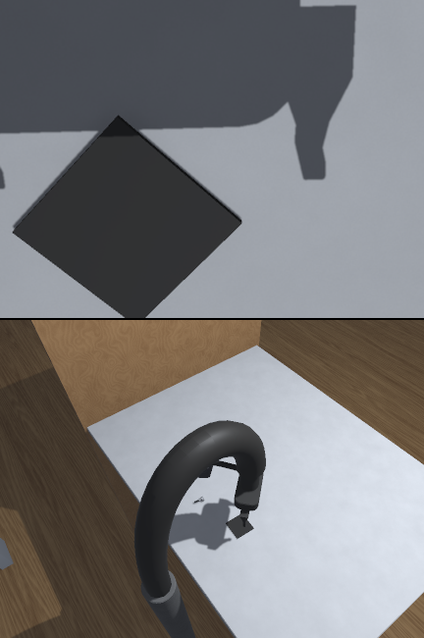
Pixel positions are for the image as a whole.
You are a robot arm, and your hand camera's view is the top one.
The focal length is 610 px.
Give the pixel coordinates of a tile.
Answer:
(127, 222)

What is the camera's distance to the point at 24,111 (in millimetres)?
211

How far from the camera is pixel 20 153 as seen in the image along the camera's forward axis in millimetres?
216

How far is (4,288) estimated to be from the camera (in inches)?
9.21

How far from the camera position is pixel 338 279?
23.4 cm

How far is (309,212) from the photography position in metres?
0.224

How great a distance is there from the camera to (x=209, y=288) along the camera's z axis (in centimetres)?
23.5

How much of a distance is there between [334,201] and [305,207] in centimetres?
1.1

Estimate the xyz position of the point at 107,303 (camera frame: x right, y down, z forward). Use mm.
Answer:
(-39, 55, 233)

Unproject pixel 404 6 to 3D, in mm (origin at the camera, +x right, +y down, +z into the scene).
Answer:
(63, -50, 200)

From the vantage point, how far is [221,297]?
0.774 feet

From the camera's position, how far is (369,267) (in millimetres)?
232
